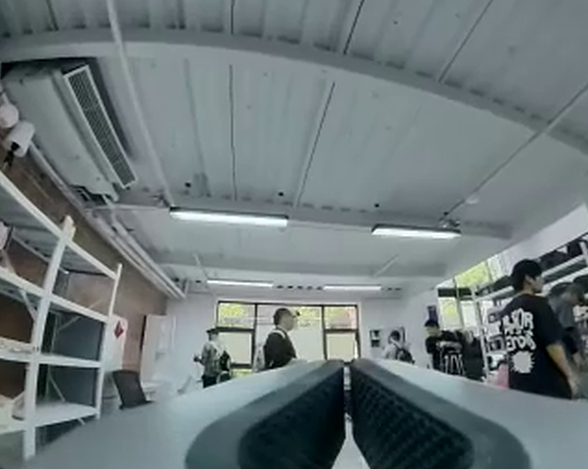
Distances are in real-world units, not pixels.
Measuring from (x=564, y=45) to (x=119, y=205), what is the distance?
4.158 m

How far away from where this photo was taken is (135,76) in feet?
5.667

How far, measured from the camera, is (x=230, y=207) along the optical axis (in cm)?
308.7

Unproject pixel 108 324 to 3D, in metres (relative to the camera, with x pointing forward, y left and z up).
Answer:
(2.376, 1.728, -0.817)

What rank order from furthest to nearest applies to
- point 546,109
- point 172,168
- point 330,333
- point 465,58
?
point 330,333
point 172,168
point 546,109
point 465,58

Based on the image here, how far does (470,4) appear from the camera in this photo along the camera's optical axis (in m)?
1.115

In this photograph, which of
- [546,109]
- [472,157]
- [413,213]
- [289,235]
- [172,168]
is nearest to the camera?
[546,109]

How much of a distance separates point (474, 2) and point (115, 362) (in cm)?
404.1

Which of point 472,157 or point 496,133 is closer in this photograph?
point 496,133

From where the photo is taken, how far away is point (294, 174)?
8.843 ft

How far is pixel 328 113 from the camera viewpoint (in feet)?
6.616

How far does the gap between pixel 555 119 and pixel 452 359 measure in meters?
3.254

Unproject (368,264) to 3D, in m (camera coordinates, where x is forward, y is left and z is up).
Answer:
(4.862, -1.323, -0.554)

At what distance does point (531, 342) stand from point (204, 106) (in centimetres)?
273.5

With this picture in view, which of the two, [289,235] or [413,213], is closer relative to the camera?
[413,213]

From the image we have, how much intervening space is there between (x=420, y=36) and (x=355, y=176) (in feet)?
4.832

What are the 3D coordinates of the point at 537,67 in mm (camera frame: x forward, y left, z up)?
(1336, -1660, 1198)

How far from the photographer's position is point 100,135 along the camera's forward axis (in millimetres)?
1882

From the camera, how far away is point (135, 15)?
1.340 m

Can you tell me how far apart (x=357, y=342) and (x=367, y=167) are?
3365mm

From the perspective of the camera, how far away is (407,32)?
4.446ft

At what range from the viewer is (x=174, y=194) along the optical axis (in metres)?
3.058

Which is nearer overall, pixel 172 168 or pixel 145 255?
pixel 172 168
